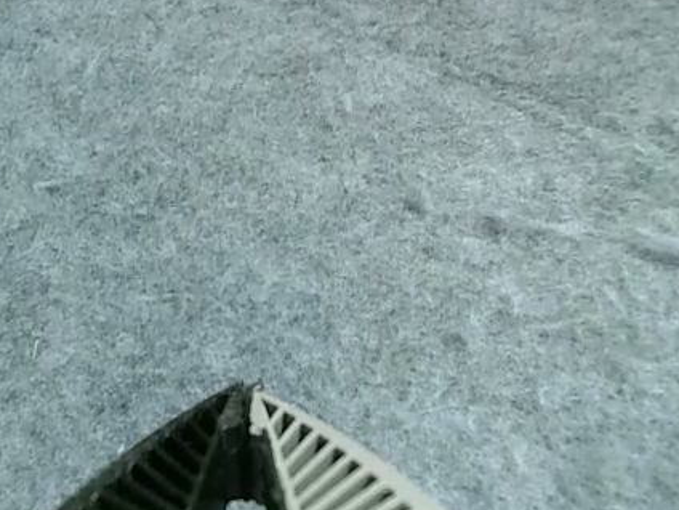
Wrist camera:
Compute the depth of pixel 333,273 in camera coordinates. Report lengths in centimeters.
Roughly 20.3 centimeters from the viewpoint.

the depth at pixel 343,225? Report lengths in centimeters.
20.9 centimeters.

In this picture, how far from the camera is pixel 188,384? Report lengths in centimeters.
Maybe 19.3 centimeters.

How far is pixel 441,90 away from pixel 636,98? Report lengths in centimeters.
5.5 centimeters

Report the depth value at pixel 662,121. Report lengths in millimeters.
About 213 millimeters.

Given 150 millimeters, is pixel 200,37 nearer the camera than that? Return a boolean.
False

